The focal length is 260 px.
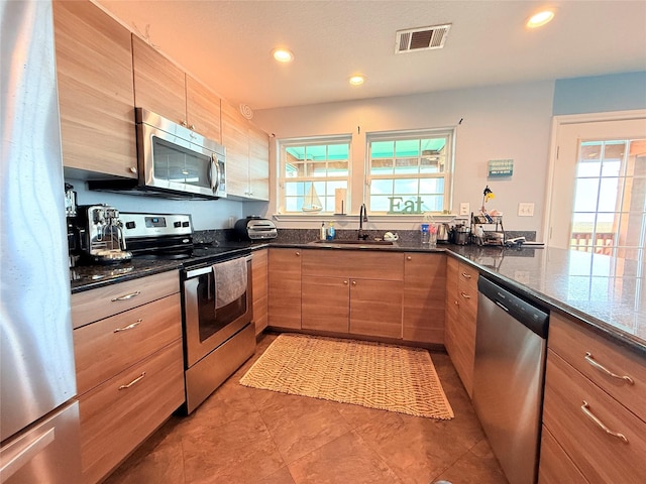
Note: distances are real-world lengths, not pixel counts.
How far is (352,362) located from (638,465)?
1612mm

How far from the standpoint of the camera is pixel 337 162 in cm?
301

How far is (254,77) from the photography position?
7.61 ft

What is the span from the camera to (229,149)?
2.27 m

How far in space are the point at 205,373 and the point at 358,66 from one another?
2507mm

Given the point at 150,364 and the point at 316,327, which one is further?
the point at 316,327

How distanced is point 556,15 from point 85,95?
2.61m

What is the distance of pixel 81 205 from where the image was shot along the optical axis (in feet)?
4.83

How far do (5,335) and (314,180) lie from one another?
107 inches

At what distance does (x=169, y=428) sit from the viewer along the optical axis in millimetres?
1403

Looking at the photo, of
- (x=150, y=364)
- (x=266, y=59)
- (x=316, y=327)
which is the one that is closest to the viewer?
(x=150, y=364)

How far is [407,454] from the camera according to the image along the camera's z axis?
1.26 meters

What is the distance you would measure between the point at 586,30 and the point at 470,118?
0.91 meters

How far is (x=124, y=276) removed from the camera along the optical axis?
1.07 metres

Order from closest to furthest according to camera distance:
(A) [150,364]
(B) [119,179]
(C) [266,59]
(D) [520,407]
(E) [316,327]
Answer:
(D) [520,407] < (A) [150,364] < (B) [119,179] < (C) [266,59] < (E) [316,327]

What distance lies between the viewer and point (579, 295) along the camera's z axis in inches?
31.7

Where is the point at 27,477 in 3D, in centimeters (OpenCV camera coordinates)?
(-70, 56, 63)

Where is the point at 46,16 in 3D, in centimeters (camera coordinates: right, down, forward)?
(-65, -53, 62)

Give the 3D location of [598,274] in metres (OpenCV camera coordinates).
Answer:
(1.15, 0.14, 1.10)

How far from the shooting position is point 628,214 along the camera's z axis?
2.30 m

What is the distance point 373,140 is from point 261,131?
1.22m

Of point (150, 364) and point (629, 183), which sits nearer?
point (150, 364)
